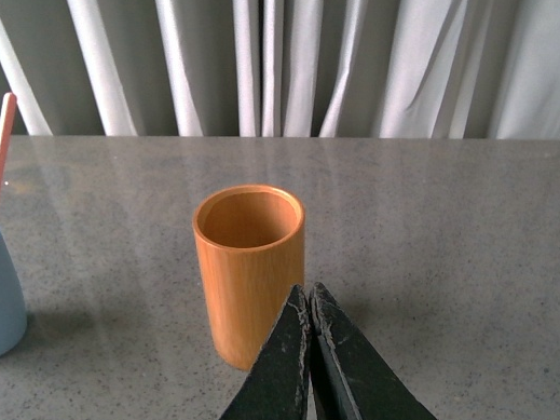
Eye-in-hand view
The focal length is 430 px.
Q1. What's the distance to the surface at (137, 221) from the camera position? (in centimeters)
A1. 51.8 centimeters

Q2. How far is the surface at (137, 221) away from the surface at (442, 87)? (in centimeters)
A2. 46.2 centimeters

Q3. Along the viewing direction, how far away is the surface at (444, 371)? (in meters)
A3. 0.346 meters

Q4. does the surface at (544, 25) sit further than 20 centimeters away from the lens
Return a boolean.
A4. True

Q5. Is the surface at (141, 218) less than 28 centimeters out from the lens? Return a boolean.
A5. False

